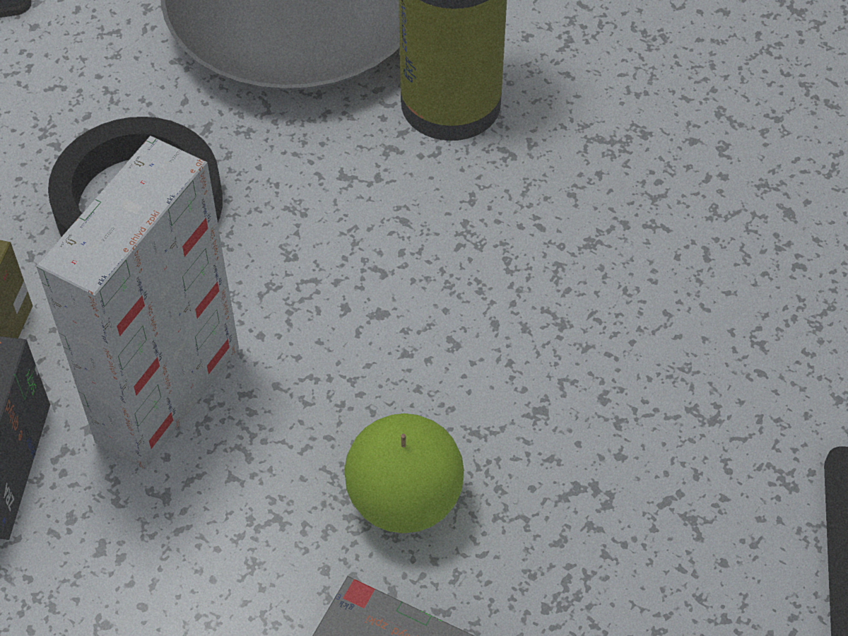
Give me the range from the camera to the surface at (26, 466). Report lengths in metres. 0.915m
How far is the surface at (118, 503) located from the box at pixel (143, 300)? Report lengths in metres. 0.141m
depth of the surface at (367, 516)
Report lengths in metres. 0.876m
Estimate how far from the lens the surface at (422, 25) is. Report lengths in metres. 0.980m
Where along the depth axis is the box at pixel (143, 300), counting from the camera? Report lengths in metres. 0.830m
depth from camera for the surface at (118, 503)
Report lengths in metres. 0.912m
